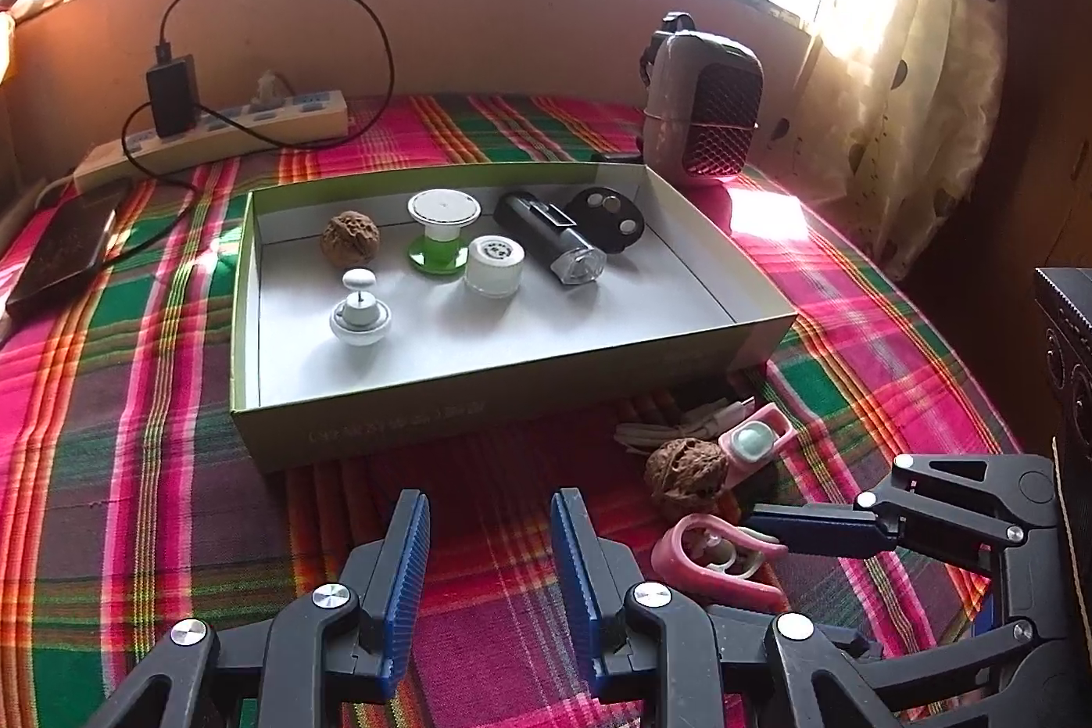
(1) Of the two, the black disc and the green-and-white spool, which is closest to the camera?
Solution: green-and-white spool
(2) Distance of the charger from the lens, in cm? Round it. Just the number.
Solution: 28
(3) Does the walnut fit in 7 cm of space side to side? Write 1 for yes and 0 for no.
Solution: 1
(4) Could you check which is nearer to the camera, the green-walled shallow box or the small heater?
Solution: green-walled shallow box
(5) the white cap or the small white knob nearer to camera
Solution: small white knob
